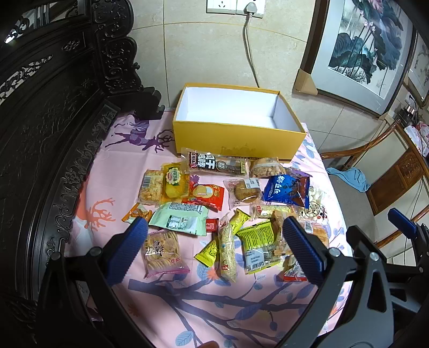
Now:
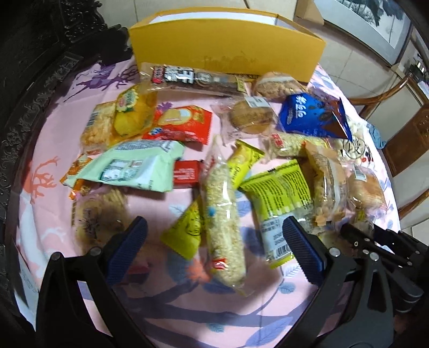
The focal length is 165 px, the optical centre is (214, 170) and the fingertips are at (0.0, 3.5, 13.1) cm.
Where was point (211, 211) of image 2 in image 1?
[223, 245]
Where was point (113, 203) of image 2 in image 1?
[171, 239]
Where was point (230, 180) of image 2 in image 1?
[232, 233]
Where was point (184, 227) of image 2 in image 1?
[209, 252]
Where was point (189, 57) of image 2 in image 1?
[212, 146]
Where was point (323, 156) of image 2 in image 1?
[284, 218]
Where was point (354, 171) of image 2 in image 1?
[305, 227]
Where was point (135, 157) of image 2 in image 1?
[183, 216]
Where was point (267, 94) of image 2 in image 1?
[258, 175]
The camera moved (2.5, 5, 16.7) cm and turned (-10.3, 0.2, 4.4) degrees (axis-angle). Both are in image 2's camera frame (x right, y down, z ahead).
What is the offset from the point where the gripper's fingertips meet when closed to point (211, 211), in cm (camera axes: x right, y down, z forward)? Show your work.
Match in image 1: (223, 245)
Lens distortion: too large to triangulate
Depth ≈ 12.5 cm
Right of the camera = (x - centre x) · depth / focal length = (211 - 214) · 12.5 / 165 = -0.2 cm
Down from the camera = (y - centre y) · depth / focal length = (211 - 170) · 12.5 / 165 = 3.1 cm
From the fingertips = (right, down, depth) - fingertips = (-0.2, 3.1, 12.5) - (0.0, 3.5, 13.1) = (-0.2, -0.4, -0.6) cm
Between the fingers? yes
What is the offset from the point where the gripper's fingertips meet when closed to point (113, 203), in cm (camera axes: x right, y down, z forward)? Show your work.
Match in image 1: (171, 239)
Lens distortion: too large to triangulate
Depth ≈ 13.7 cm
Right of the camera ≈ -9.9 cm
Down from the camera ≈ 3.2 cm
From the fingertips = (right, down, depth) - fingertips = (-9.9, 3.2, 13.7) - (0.0, 3.5, 13.1) = (-9.9, -0.3, 0.6) cm
Between the fingers? no
